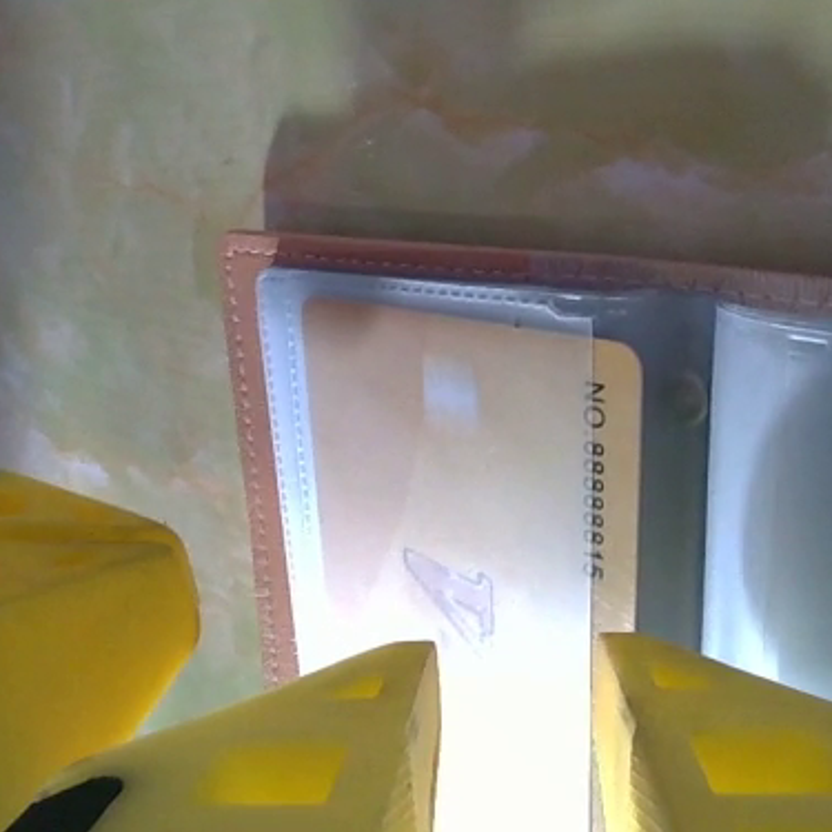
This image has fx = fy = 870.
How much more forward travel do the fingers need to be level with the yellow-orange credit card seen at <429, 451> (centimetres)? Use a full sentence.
Depth-wise, along the approach, the yellow-orange credit card seen at <429, 451> lies in front of the fingers by 3.2 centimetres.

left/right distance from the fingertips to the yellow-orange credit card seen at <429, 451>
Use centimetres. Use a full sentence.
In the left-right direction, the yellow-orange credit card seen at <429, 451> is displaced from the claw by 1.2 centimetres left.

